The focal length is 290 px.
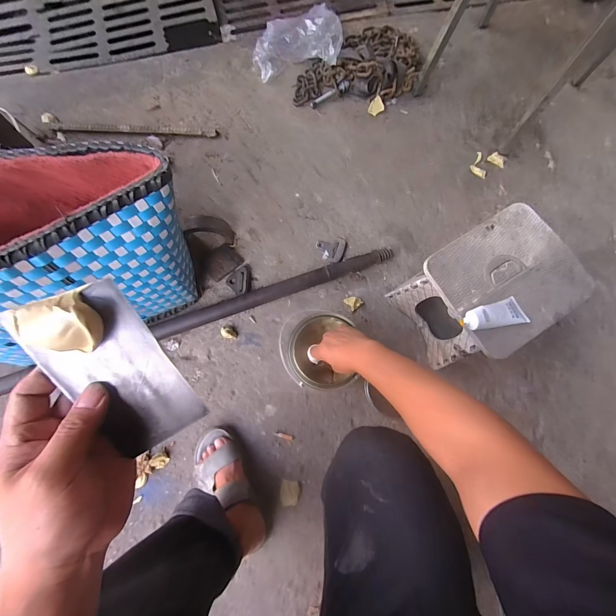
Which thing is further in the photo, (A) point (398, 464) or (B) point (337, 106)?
(B) point (337, 106)

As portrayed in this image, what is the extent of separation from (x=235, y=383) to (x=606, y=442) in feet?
3.124

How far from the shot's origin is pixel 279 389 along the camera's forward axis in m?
0.709

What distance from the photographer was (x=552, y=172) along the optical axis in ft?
2.941

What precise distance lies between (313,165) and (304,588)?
3.447 ft

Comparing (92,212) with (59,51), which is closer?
(92,212)

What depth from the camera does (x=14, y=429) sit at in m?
0.189

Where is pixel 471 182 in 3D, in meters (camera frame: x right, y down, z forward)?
(0.490, -0.377, 0.867)

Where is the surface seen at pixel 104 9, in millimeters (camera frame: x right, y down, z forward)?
(-735, -1080, 1044)

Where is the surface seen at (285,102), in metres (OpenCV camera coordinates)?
(-0.072, -0.659, 0.925)

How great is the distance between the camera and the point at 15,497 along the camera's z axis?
16.7cm

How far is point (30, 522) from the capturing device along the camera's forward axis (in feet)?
0.545

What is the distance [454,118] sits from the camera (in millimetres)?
922

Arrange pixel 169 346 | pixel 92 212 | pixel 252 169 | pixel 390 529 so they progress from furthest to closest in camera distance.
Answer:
pixel 252 169, pixel 169 346, pixel 92 212, pixel 390 529

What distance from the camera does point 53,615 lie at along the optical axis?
6.81 inches

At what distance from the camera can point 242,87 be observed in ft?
3.068

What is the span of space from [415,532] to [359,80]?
1121 millimetres

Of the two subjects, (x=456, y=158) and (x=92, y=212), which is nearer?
(x=92, y=212)

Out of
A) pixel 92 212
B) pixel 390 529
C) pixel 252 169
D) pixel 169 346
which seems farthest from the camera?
pixel 252 169

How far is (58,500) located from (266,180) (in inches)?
32.69

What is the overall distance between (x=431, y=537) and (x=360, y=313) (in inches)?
19.87

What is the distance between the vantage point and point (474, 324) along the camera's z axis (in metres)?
0.503

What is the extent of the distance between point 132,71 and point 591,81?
1.564 m
